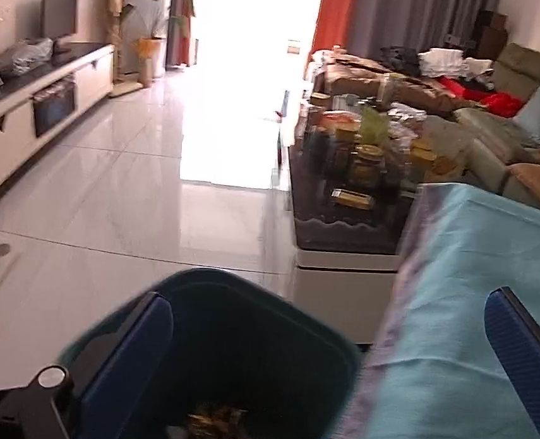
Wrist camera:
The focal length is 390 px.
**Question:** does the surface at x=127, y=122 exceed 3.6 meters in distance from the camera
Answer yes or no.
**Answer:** No

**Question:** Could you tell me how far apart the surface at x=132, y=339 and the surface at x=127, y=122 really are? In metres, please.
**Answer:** They're about 2.42 meters apart.

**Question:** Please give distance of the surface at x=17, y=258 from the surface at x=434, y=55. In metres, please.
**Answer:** Straight line: 2.96 meters.

